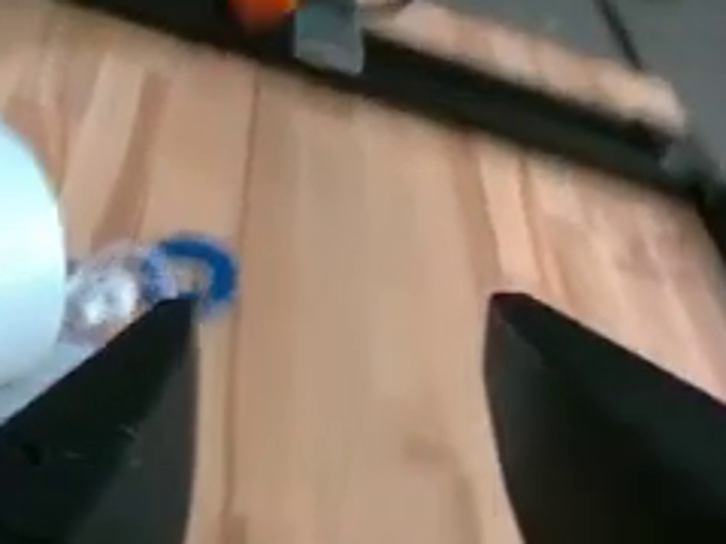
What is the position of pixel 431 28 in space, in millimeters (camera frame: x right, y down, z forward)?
(54, -198, 796)

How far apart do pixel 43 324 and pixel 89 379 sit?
220mm

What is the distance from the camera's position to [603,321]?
0.611 m

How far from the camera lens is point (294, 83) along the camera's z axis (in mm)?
665

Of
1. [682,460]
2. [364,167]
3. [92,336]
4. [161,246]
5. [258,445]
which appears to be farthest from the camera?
[364,167]

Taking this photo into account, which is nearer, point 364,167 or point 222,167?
point 222,167

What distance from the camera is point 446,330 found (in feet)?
1.792

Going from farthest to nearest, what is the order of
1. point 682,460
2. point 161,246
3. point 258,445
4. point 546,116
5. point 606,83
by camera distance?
1. point 606,83
2. point 546,116
3. point 161,246
4. point 258,445
5. point 682,460

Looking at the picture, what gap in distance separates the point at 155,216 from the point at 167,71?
0.141 m

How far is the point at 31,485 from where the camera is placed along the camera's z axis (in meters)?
0.066

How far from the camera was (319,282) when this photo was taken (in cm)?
53.1

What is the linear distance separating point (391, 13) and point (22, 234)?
54.8cm

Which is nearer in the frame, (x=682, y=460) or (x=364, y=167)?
(x=682, y=460)

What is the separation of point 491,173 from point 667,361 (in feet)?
0.551

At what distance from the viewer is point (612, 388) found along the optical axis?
8.3cm

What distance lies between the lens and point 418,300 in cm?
55.7

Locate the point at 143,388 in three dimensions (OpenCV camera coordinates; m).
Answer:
(-0.019, 0.010, 0.083)

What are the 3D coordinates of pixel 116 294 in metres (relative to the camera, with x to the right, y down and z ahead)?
(-0.101, 0.009, 0.397)

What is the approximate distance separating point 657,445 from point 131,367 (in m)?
0.044

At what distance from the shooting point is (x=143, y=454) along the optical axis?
0.257ft

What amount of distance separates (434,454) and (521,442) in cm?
38.9

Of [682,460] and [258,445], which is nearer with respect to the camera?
[682,460]

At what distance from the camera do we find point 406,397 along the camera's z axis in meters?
0.498
